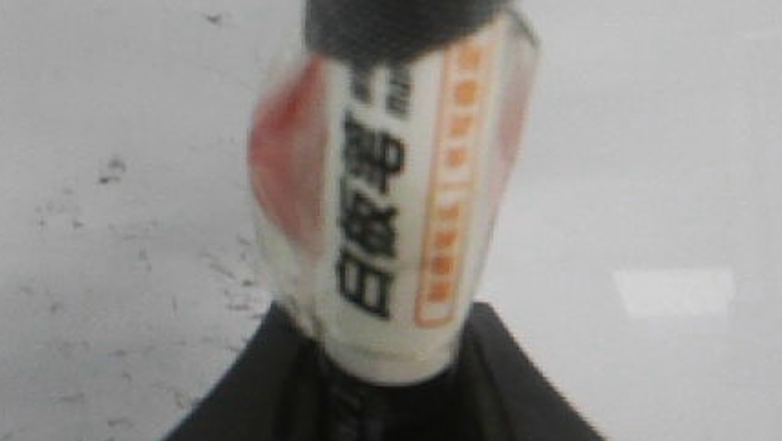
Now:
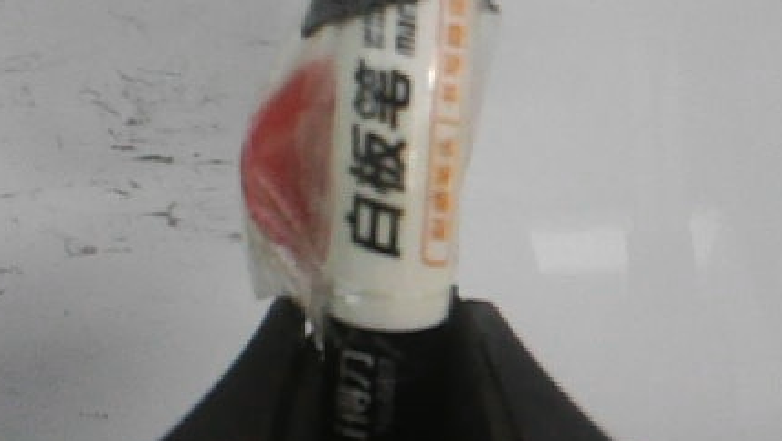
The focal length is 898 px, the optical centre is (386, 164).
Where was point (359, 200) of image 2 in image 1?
moved
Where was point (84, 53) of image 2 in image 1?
[203, 221]
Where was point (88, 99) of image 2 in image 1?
[205, 264]
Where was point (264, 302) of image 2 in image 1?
out of view
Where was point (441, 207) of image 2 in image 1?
moved
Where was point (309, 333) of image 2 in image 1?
on the gripper
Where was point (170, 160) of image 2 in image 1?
hidden
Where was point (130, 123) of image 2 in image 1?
[246, 285]
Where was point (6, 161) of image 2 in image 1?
[121, 324]
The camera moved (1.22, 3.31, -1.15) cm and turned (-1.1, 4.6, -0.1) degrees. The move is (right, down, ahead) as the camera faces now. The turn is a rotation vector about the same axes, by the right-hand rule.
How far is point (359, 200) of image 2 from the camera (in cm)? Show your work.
In image 1: it moved, so can't triangulate
Estimated depth ≈ 10.3 cm
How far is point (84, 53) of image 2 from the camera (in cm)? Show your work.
In image 1: (203, 221)
Lens distortion: small
Without the rotation = (203, 221) rotated by (1.1, -4.6, 0.1) degrees = (127, 204)
Shift in y = 204 - 53 = 151 px
Pixels from centre = 204 - 164 = 40 px
Depth = (focal length × move down - pixels from centre × move ahead) / shift = (898 × 3.31 - 40 × (-1.15)) / 151 = (2972.38 - (-46)) / 151 = 3018.38 / 151 = 20.0 cm
